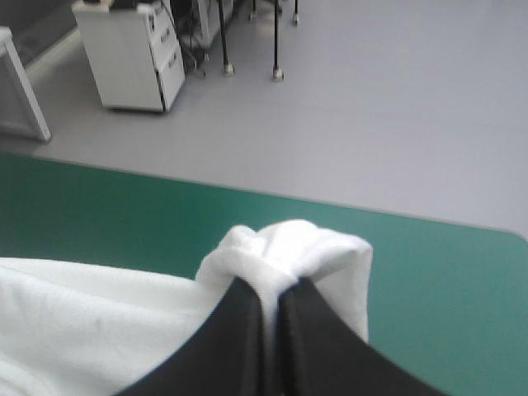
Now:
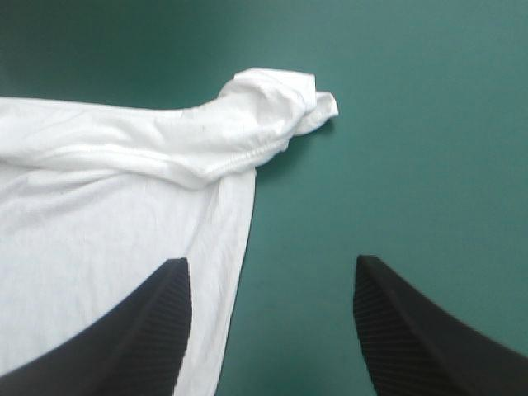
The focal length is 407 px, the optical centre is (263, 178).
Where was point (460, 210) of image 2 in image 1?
out of view
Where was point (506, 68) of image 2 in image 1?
[472, 299]
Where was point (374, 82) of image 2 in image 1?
[378, 296]
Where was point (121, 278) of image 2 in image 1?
out of view
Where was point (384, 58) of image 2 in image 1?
[386, 280]
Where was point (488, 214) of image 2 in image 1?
out of view
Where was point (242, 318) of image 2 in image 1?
out of view
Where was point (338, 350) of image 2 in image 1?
out of view
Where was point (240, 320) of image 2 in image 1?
out of view
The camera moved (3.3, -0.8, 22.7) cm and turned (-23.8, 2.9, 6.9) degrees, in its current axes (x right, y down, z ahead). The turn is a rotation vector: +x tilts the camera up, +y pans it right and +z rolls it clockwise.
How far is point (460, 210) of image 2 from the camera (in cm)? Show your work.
In image 1: out of view, so can't triangulate
Depth by eye ≈ 38.1 cm
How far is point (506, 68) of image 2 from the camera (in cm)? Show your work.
In image 1: (472, 299)
Lens distortion: small
Without the rotation = (472, 299) rotated by (23.8, -2.9, -6.9) degrees = (445, 102)
Parallax in x = 445 − 506 = -61 px
Pixels from centre = 445 − 263 = 182 px
Depth = (focal length × move right − pixels from centre × move ahead) ÷ parallax = (407 × 3.3 − 182 × 22.7) ÷ (-61) = (1343.1 − 4131.4) ÷ (-61) = -2788.3 ÷ (-61) = 45.7 cm
